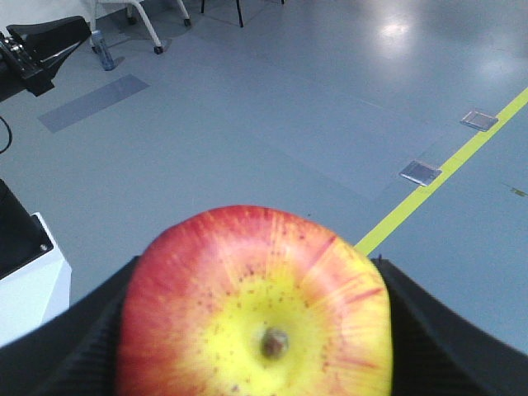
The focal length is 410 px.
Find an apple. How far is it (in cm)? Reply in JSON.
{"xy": [250, 301], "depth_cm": 9.2}
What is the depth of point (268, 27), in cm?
291.5
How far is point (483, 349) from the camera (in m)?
0.078
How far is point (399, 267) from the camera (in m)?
1.342
